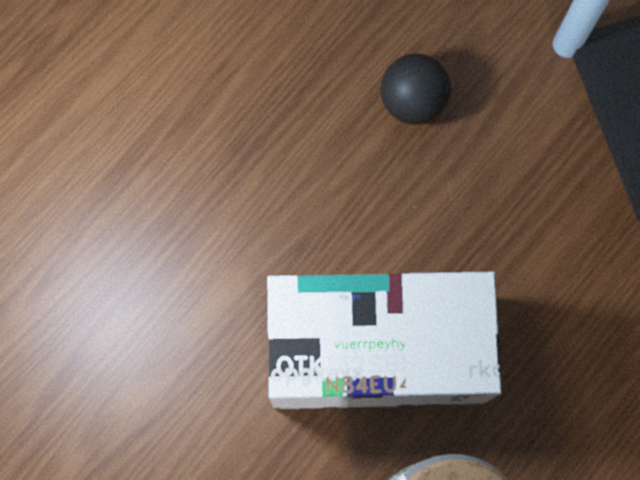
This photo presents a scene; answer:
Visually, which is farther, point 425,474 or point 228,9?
point 228,9

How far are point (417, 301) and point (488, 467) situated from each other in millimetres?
115

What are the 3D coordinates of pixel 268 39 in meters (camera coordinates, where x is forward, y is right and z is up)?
(0.741, -0.032, 0.126)

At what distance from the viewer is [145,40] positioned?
0.741 meters

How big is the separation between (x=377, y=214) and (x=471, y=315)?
0.113 metres

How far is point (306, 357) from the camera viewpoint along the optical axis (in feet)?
2.048

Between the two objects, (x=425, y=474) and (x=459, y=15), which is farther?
(x=459, y=15)

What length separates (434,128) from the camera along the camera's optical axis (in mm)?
729

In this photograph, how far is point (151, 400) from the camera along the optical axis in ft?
2.268

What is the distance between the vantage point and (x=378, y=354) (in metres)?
0.625

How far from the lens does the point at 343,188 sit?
2.363ft

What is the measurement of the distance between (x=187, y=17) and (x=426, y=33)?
152 millimetres

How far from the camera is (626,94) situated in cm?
72.2

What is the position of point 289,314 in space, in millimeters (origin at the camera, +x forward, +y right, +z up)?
(629, -16, -40)

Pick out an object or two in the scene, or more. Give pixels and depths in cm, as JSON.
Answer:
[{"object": "box", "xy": [383, 340], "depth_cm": 62.6}]

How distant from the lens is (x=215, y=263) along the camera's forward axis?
71.0 centimetres

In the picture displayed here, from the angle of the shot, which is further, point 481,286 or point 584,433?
point 584,433

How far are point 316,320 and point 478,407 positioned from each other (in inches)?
4.99
